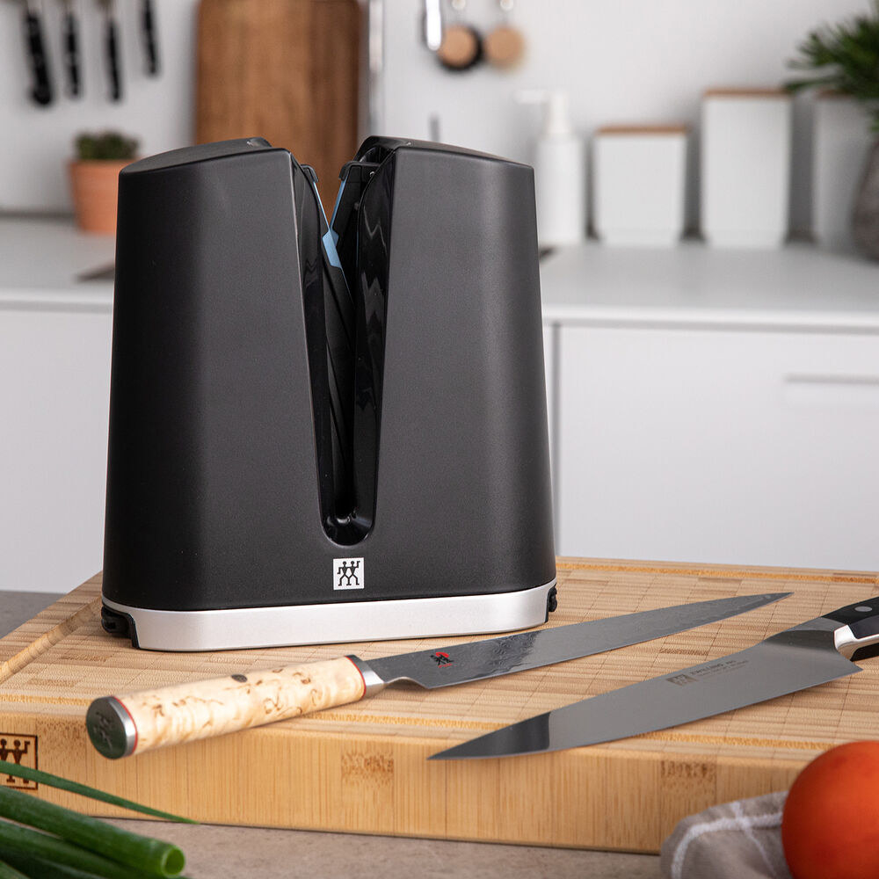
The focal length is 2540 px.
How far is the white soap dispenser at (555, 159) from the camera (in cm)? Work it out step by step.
Edges: (545, 90), (570, 246)
Physical span parallel to the image plane ≈ 17.6 cm
Apparent span = √((570 − 545)² + (246 − 90)²) = 158 px
Depth = focal length × physical span / apparent span = 2540 × 17.6 / 158 = 282.9 cm
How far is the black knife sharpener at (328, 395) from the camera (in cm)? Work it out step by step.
Edges: (257, 137), (257, 649)
Physical span parallel to the image plane ≈ 23.6 cm
Apparent span = 649 − 137 = 512 px
Depth = focal length × physical span / apparent span = 2540 × 23.6 / 512 = 117.1 cm
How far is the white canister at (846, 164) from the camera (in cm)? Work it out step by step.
Edges: (844, 97), (839, 251)
Physical span parallel to the image plane ≈ 16.2 cm
Apparent span = √((844 − 839)² + (251 − 97)²) = 154 px
Depth = focal length × physical span / apparent span = 2540 × 16.2 / 154 = 267.2 cm
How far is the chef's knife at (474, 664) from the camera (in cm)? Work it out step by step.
Edges: (84, 726), (784, 597)
Physical span parallel to the image plane ≈ 30.8 cm
Apparent span = √((784 − 84)² + (726 − 597)²) = 712 px
Depth = focal length × physical span / apparent span = 2540 × 30.8 / 712 = 109.9 cm
